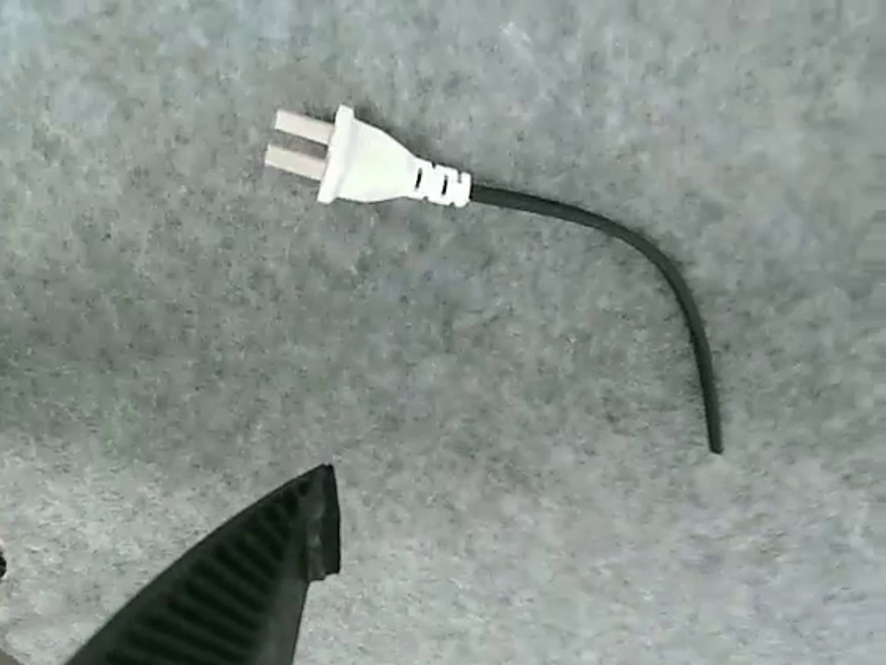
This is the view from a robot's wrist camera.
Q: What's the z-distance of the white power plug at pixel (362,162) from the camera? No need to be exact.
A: 179 mm
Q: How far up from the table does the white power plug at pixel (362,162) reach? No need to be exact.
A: 17 mm
